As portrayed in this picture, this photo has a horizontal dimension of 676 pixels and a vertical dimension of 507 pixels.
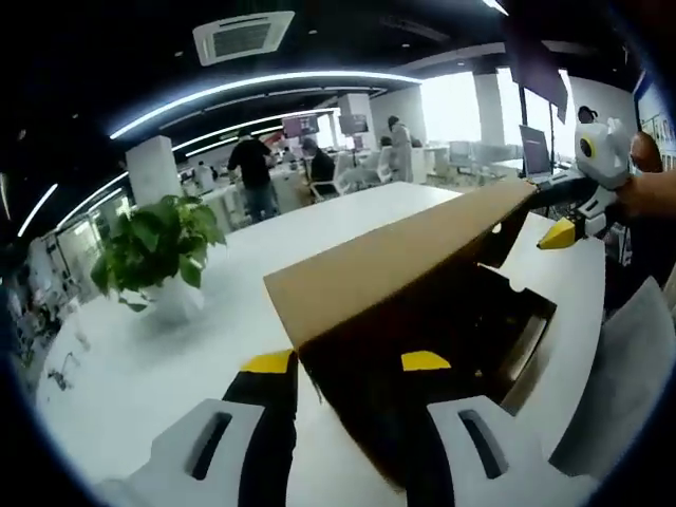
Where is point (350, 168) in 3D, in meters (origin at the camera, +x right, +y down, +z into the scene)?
(0.058, -1.338, 3.430)

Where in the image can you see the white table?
(158, 349)

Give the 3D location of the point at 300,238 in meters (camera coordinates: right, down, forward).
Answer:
(-0.158, -0.046, 0.756)

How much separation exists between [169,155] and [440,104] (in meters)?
6.79

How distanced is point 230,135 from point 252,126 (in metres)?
0.70

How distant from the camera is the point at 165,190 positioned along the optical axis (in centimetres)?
370.5

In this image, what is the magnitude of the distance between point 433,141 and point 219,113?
549.4 cm

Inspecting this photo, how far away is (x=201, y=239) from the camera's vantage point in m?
0.44

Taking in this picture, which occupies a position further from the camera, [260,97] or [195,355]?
[260,97]

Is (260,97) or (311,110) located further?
(311,110)

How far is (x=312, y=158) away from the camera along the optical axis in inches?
106.12

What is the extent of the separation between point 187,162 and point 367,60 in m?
5.28

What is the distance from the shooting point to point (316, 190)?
9.040 feet

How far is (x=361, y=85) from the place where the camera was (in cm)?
485.2

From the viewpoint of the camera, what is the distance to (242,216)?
3094mm

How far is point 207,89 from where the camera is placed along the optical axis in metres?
2.48

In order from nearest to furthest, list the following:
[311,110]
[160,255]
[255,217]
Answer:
[160,255], [255,217], [311,110]

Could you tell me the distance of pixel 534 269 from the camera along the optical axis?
38.8 centimetres
